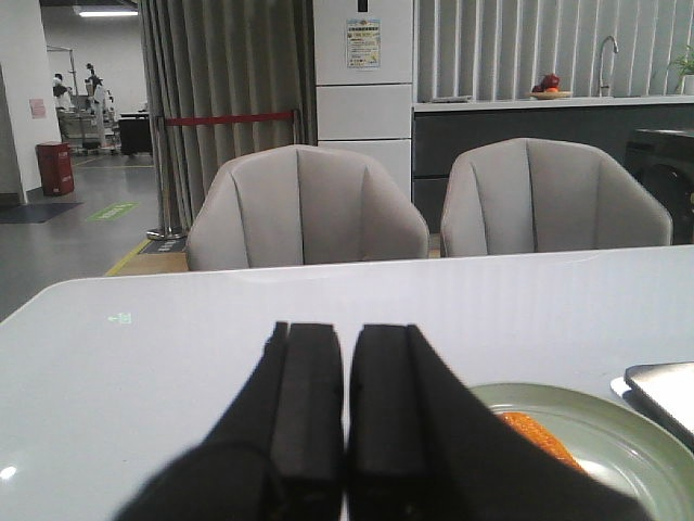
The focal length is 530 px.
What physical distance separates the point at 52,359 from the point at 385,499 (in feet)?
2.05

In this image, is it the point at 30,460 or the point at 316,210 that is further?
the point at 316,210

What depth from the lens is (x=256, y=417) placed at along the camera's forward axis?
0.08 meters

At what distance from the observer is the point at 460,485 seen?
63 millimetres

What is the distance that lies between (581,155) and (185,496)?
4.244 ft

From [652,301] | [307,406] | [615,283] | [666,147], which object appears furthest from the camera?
[666,147]

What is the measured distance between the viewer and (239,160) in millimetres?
1166

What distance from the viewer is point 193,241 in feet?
3.37

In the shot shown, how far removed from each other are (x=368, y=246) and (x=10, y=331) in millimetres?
674

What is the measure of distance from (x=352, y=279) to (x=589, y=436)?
0.44 metres

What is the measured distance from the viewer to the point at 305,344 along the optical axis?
101 millimetres

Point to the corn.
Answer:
[539,439]

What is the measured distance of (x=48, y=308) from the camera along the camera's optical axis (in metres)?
0.72

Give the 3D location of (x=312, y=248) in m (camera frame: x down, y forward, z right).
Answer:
(0.026, 1.181, -0.078)

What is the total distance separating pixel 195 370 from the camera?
56.2 centimetres

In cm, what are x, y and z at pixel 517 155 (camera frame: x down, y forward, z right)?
(-18.8, 124.2, 39.6)

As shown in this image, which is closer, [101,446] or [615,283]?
[101,446]

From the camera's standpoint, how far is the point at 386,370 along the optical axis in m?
0.10
